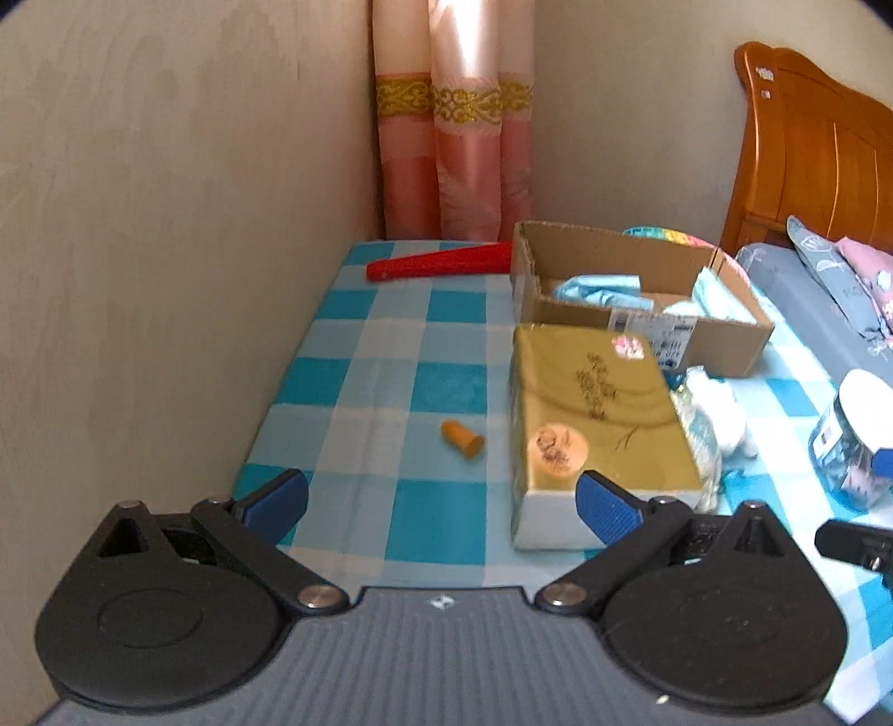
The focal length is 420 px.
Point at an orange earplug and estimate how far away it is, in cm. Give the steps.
Location: (454, 432)
Endpoints: (440, 426), (480, 451)
Span in the image = sqrt((480 - 440)^2 + (451 - 426)^2) = 47 px
Actual span ≈ 3.2 cm
Depth = focal length * actual span / span in the image = 420 * 3.2 / 47 = 28.6 cm
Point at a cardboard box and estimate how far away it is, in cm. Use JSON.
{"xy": [550, 253], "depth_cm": 39.5}
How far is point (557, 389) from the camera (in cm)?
22.5
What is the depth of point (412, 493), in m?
0.248
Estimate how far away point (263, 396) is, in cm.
29.7
